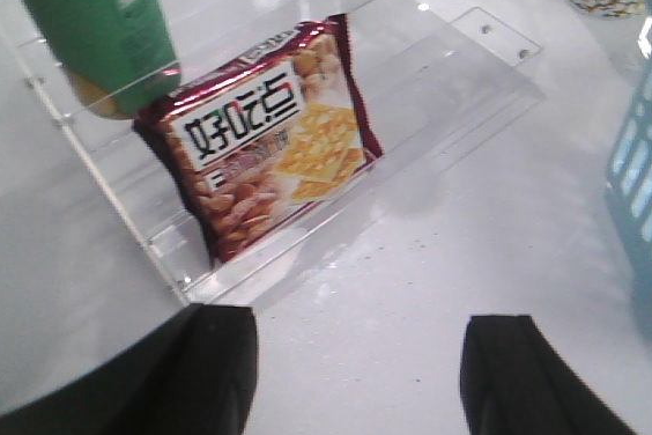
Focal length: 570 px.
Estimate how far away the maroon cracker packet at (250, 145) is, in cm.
37.8
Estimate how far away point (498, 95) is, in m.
0.493
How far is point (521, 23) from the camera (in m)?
0.545
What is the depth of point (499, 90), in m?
0.497
